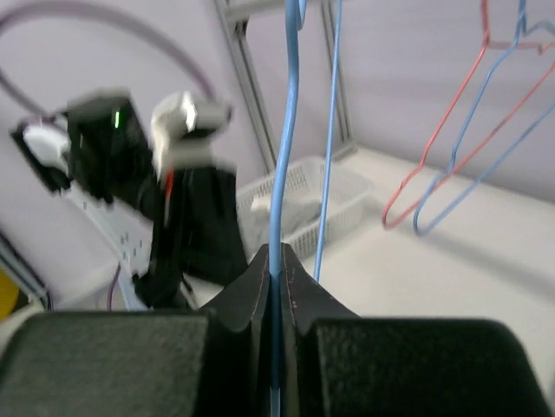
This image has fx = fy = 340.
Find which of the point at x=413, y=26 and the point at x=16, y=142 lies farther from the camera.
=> point at x=413, y=26
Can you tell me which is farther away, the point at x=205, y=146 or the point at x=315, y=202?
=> point at x=315, y=202
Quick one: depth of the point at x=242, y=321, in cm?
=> 7.1
